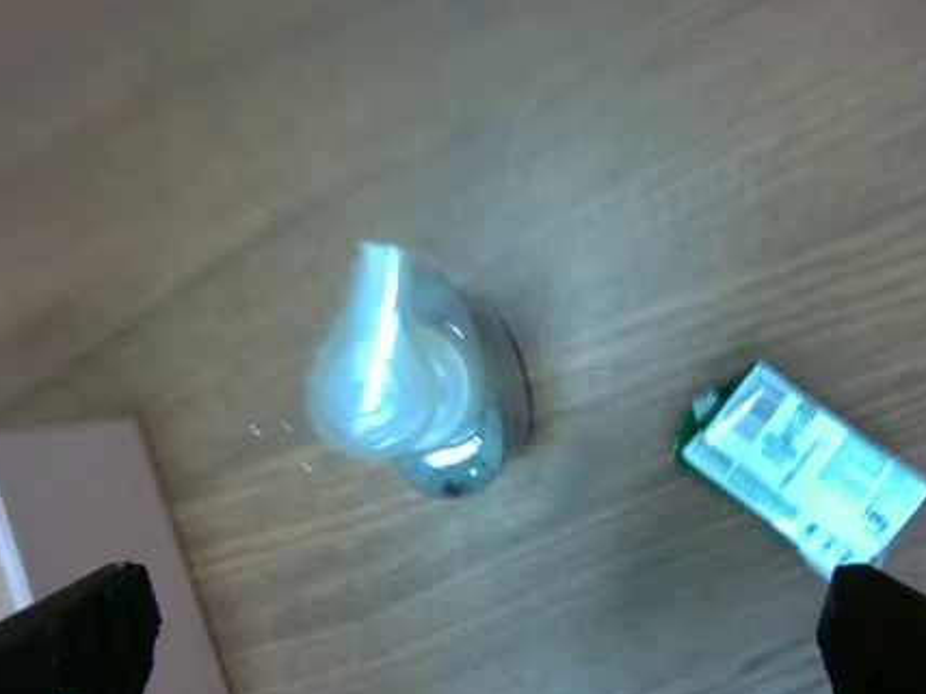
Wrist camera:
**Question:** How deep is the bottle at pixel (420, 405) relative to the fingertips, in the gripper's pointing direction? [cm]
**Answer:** 9.8 centimetres.

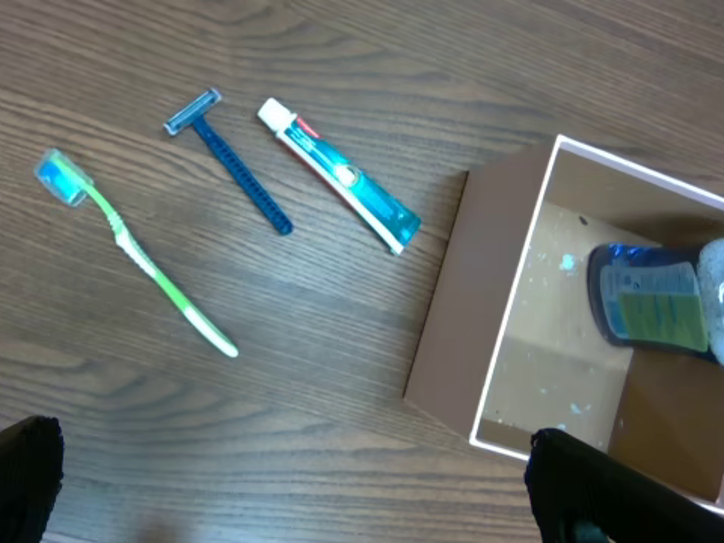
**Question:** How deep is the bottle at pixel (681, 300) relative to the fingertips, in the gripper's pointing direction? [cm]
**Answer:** 20.5 centimetres.

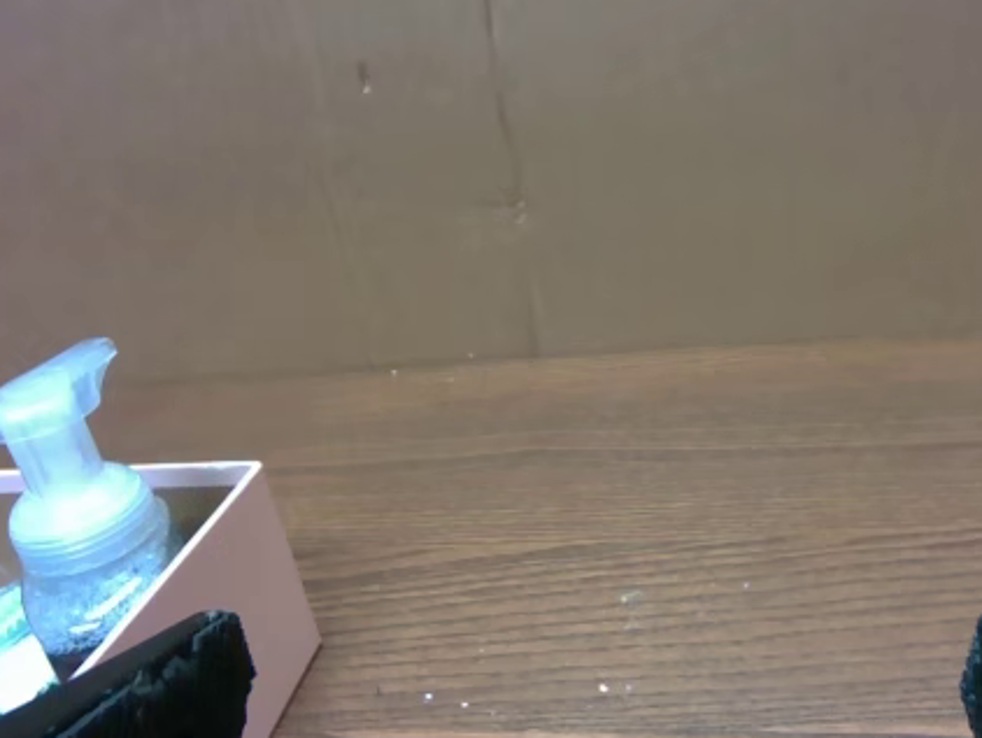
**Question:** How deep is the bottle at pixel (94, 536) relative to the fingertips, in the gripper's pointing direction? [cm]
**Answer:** 13.0 centimetres.

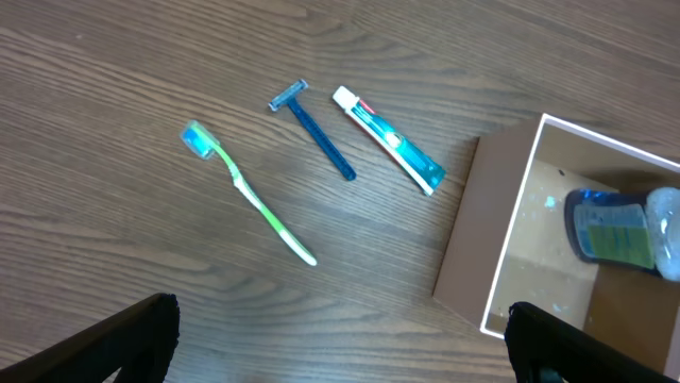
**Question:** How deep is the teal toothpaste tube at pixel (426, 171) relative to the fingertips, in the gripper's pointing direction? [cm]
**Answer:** 26.5 centimetres.

